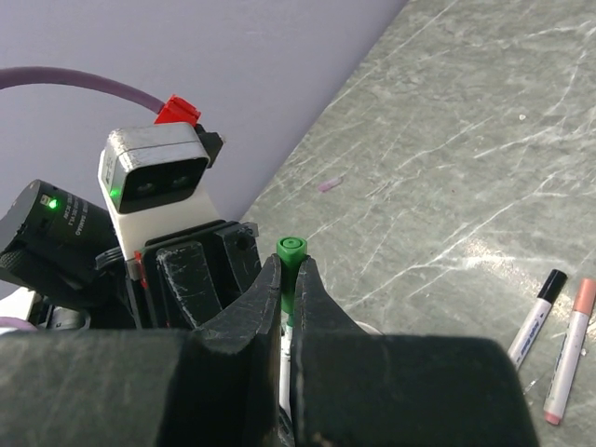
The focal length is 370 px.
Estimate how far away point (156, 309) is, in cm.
18.5
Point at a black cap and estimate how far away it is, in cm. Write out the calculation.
Pixel: (549, 292)
Opposite edges: (545, 300), (561, 271)
Size in the image = √((561 − 545)² + (300 − 271)²) = 33 px
Actual size ≈ 3.0 cm
Distance from the camera = focal length × actual size ÷ size in the image = 370 × 3.0 ÷ 33 = 33.6 cm
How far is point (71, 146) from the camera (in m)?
0.53
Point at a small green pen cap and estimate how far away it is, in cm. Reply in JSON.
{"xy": [291, 247], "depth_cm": 14.0}
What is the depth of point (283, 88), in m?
0.64
